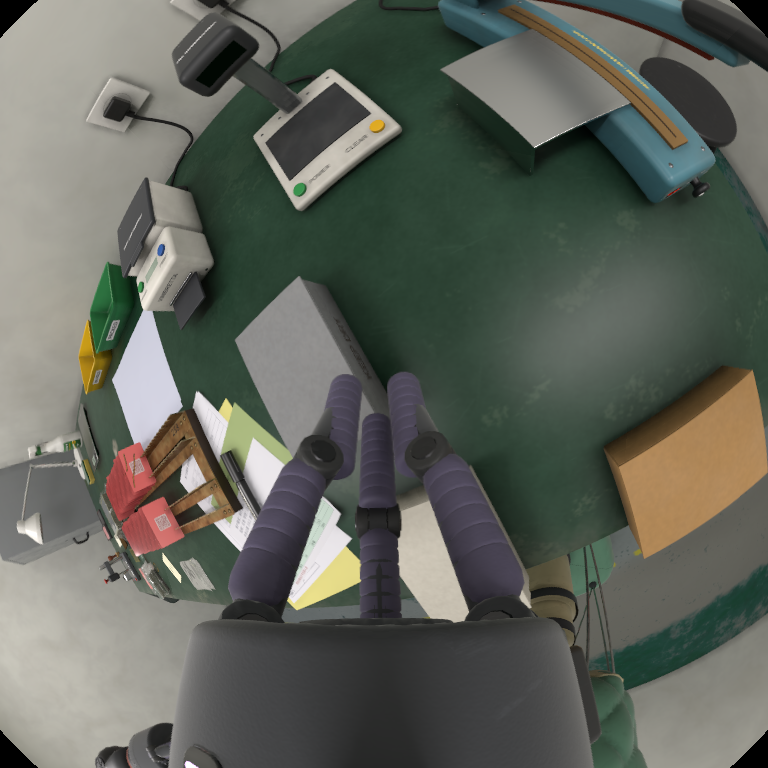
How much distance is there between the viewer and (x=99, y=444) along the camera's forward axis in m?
0.71

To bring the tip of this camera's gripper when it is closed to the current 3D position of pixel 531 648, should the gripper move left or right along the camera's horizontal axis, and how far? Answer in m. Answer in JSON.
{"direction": "right", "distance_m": 0.024}

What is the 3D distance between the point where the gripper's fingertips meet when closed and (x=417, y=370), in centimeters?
15.3

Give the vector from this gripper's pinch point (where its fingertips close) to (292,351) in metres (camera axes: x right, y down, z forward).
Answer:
(-0.078, -0.042, 0.139)

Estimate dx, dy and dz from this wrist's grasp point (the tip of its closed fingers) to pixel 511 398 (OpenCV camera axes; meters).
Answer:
(0.111, 0.000, 0.119)

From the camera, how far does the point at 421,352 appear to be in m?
0.27

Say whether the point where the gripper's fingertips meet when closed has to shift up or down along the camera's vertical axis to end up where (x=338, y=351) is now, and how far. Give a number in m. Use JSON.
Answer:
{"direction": "up", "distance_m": 0.039}

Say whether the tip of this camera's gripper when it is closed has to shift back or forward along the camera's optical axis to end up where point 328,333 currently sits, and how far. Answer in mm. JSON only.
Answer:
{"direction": "forward", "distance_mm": 122}

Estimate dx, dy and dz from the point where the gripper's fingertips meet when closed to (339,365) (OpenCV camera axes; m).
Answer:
(-0.033, -0.028, 0.122)

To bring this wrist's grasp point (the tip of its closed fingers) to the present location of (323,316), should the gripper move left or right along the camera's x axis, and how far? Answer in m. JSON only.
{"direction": "left", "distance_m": 0.048}

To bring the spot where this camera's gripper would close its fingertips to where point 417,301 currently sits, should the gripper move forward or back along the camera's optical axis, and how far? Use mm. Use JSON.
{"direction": "forward", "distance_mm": 138}

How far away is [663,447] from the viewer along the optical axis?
16.1 centimetres

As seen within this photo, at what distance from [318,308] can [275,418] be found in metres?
0.11

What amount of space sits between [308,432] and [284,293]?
128 millimetres

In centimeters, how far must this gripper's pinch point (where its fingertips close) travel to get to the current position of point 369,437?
1.0

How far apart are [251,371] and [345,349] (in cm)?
10.7

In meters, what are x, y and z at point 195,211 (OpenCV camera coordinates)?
(-0.281, -0.257, 0.356)

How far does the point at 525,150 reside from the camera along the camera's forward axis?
0.18 m

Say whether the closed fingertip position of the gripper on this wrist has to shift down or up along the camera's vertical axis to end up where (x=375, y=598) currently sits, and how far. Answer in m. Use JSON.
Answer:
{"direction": "down", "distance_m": 0.056}

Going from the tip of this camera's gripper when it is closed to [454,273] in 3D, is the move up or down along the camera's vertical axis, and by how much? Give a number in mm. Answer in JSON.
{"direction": "up", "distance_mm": 107}
